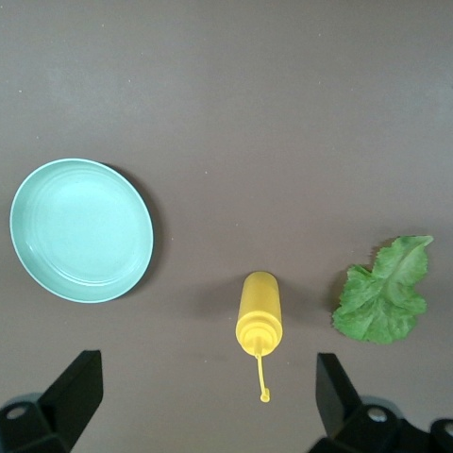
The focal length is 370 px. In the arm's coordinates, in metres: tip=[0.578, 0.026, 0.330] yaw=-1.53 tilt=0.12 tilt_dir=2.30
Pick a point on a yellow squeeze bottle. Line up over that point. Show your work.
Yellow squeeze bottle: at (259, 310)
Spot straight below the gripper: (248, 225)
Gap right in the image ≈ 0.018 m
Gap up in the image ≈ -0.053 m
Image right, in the arm's axes = (cos(yaw), sin(yaw)) = (cos(-1.53), sin(-1.53)) = (0.041, -0.999)
Image up, in the arm's axes = (-sin(yaw), cos(yaw)) = (0.999, 0.041)
Move = gap right · image right + gap up · image up = 0.018 · (0.041, -0.999) + (-0.053) · (0.999, 0.041) = (-0.052, -0.020) m
New position = tip + move = (0.578, 0.026) + (-0.052, -0.020) = (0.526, 0.006) m
Length of the move = √((-0.052)² + (-0.020)²) = 0.056 m
Lined up already (within 0.02 m)? 0.056 ≥ 0.02, so no
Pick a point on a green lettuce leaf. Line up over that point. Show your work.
Green lettuce leaf: at (384, 290)
Spot straight below the gripper: (248, 225)
Gap right in the image ≈ 0.180 m
Gap up in the image ≈ -0.083 m
Image right, in the arm's axes = (cos(yaw), sin(yaw)) = (cos(-1.53), sin(-1.53)) = (0.041, -0.999)
Image up, in the arm's axes = (-sin(yaw), cos(yaw)) = (0.999, 0.041)
Move = gap right · image right + gap up · image up = 0.180 · (0.041, -0.999) + (-0.083) · (0.999, 0.041) = (-0.076, -0.183) m
New position = tip + move = (0.578, 0.026) + (-0.076, -0.183) = (0.502, -0.157) m
Length of the move = √((-0.076)² + (-0.183)²) = 0.198 m
Lined up already (within 0.02 m)? 0.198 ≥ 0.02, so no
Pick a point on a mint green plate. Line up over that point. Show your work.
Mint green plate: at (81, 229)
Spot straight below the gripper: (248, 225)
Gap right in the image ≈ -0.230 m
Gap up in the image ≈ -0.006 m
Image right, in the arm's axes = (cos(yaw), sin(yaw)) = (cos(-1.53), sin(-1.53)) = (0.041, -0.999)
Image up, in the arm's axes = (-sin(yaw), cos(yaw)) = (0.999, 0.041)
Move = gap right · image right + gap up · image up = -0.230 · (0.041, -0.999) + (-0.006) · (0.999, 0.041) = (-0.015, 0.230) m
New position = tip + move = (0.578, 0.026) + (-0.015, 0.230) = (0.563, 0.256) m
Length of the move = √((-0.015)² + 0.230²) = 0.230 m
Lined up already (within 0.02 m)? 0.230 ≥ 0.02, so no
